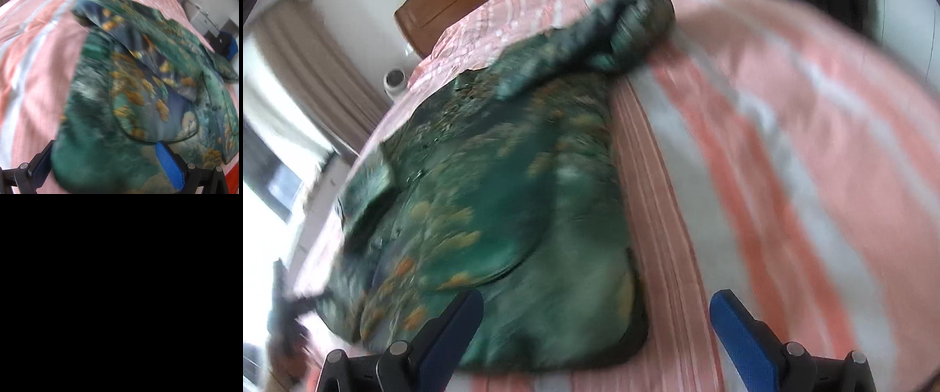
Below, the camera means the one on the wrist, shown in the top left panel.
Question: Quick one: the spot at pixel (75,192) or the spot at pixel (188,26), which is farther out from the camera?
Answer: spot at pixel (188,26)

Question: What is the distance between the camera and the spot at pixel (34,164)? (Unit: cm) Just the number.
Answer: 5.4

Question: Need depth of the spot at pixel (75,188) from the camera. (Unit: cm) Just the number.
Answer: 7.2

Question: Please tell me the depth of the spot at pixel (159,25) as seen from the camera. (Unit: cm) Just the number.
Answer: 27.0

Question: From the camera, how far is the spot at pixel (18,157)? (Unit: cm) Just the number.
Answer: 6.2

